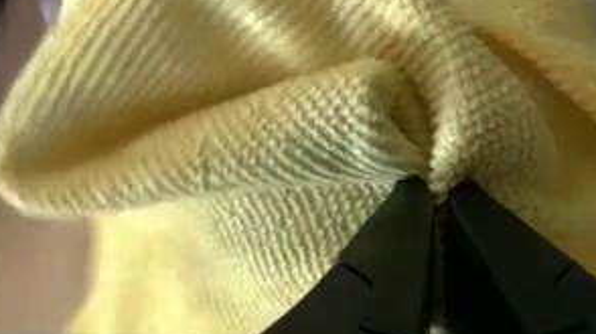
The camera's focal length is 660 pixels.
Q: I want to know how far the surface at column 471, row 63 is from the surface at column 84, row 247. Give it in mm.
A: Approx. 194 millimetres.
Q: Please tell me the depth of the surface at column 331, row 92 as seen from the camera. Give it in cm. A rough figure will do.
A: Approx. 10 centimetres.
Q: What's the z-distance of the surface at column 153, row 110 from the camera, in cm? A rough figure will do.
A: Approx. 11 centimetres.
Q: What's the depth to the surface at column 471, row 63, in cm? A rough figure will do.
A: Approx. 9 centimetres.
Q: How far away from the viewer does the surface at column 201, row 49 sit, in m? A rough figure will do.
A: Approx. 0.10 metres.
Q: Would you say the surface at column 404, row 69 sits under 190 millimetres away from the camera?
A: Yes.
